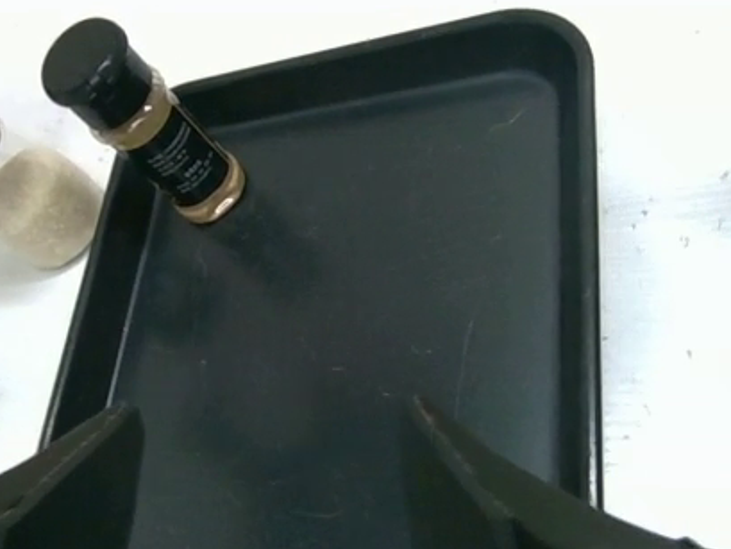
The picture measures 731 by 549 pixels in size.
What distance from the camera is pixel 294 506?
0.909 feet

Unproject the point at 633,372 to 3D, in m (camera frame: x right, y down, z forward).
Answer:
(0.095, 0.035, 0.258)

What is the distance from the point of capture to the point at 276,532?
274 mm

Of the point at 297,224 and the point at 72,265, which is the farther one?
the point at 72,265

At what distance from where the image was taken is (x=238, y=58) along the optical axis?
0.412 metres

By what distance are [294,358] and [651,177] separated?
0.162 metres

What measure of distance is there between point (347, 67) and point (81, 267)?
18.2 centimetres

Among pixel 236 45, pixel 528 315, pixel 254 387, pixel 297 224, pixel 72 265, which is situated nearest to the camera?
pixel 528 315

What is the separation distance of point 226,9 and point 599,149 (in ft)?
0.825

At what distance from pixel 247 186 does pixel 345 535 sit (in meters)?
0.184

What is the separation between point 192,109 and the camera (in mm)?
383

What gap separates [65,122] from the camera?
448 mm

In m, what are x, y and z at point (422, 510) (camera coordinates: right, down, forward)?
(0.010, 0.041, 0.121)

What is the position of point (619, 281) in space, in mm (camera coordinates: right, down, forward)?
(94, 3, 274)

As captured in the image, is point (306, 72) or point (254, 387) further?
point (306, 72)

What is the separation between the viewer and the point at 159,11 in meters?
0.462

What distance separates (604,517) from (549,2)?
31.0cm

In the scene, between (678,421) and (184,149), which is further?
(184,149)

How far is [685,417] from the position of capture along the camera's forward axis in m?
0.245

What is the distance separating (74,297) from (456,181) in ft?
0.705

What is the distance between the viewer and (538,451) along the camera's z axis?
0.255 metres

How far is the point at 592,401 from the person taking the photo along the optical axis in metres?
0.234

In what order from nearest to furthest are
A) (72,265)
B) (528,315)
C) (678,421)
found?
(678,421)
(528,315)
(72,265)
